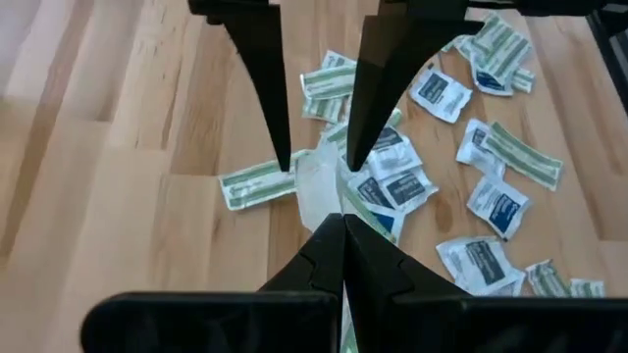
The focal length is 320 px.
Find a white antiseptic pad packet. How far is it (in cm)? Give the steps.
Location: (497, 204)
Endpoints: (474, 191), (520, 221)
Size in the image = sqrt((520 - 474)**2 + (221 - 191)**2) = 55 px
True size ~ 4.9 cm
Depth = focal length * true size / size in the image = 320 * 4.9 / 55 = 28.5 cm
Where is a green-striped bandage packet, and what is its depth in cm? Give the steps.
Location: (537, 166)
Endpoints: (488, 135), (559, 178)
Size in the image = sqrt((559 - 488)**2 + (178 - 135)**2) = 83 px
True size ~ 8.5 cm
Depth = focal length * true size / size in the image = 320 * 8.5 / 83 = 32.8 cm
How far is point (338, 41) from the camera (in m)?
0.337
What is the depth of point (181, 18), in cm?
31.8
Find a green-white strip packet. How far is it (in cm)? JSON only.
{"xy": [544, 278], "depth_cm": 27.2}
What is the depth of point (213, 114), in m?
0.284
